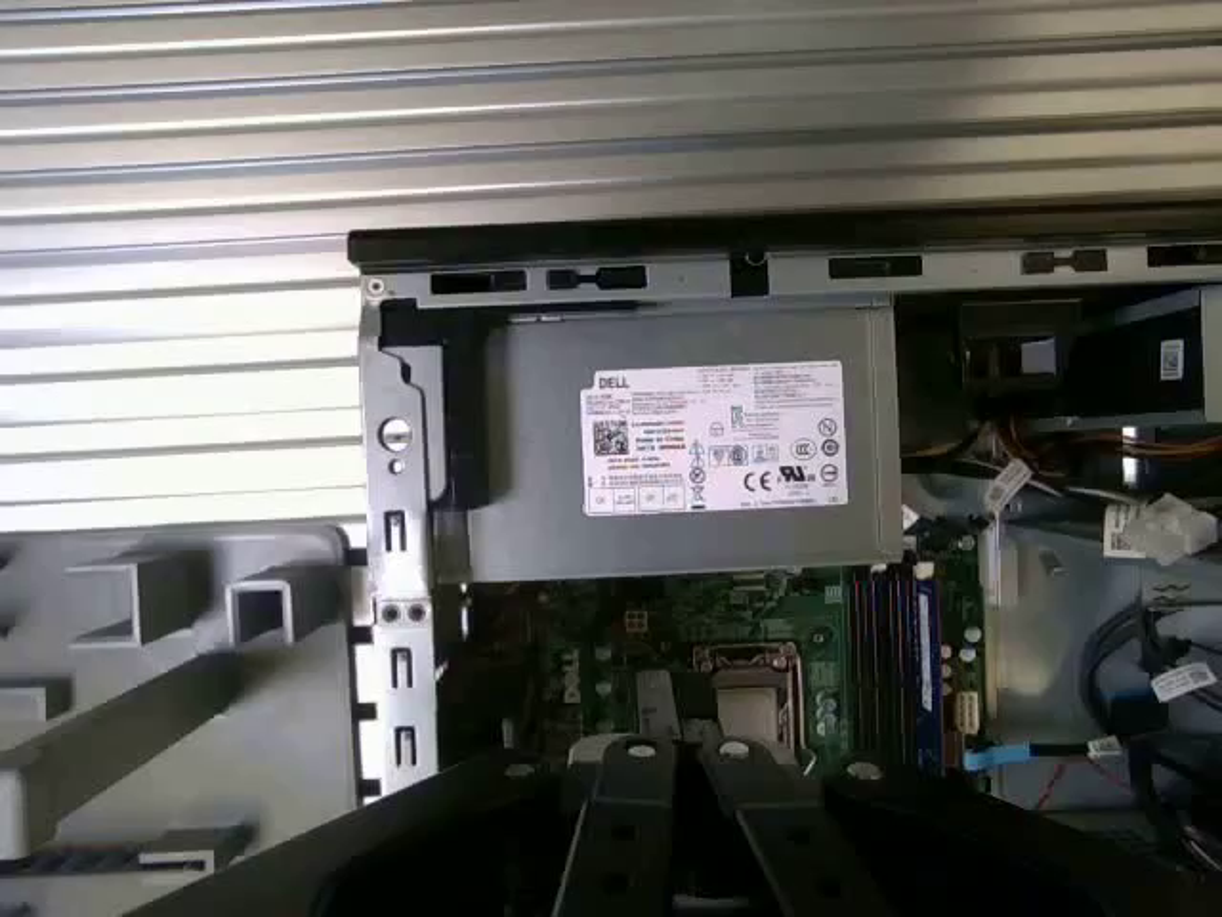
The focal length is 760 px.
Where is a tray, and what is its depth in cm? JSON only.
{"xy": [289, 767], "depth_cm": 37.7}
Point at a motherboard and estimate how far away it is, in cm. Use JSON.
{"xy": [575, 660], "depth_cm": 36.6}
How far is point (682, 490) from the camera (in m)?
0.22
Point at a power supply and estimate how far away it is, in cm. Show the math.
Pixel: (537, 518)
Edges: (500, 452), (896, 431)
Size in the image = sqrt((896 - 500)**2 + (452 - 431)**2) = 397 px
Real size ~ 11.7 cm
Distance from the camera = focal length * real size / size in the image = 760 * 11.7 / 397 = 22.4 cm
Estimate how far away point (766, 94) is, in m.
0.37
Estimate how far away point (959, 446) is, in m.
0.36
